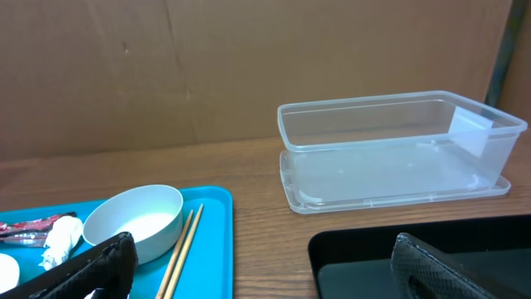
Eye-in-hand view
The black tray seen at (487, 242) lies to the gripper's right.
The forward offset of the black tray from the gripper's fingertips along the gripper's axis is 6.2in.
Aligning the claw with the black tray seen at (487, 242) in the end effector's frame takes 9.8in to the right and 5.8in down.
